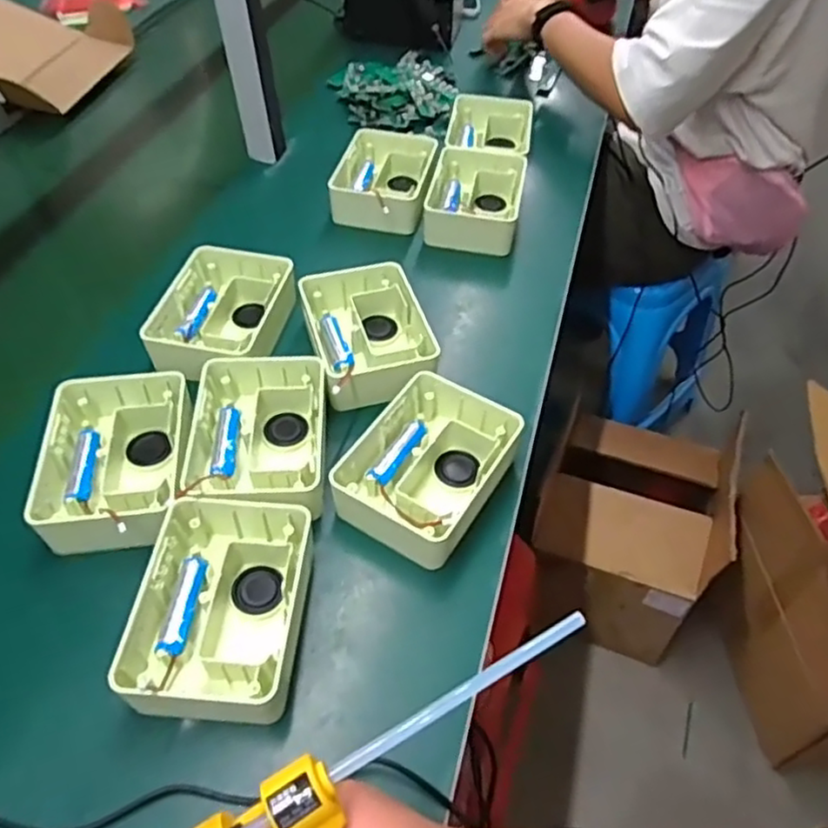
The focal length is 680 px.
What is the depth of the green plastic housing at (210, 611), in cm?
47.1
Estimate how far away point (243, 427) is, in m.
0.545
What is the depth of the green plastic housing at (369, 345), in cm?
65.1
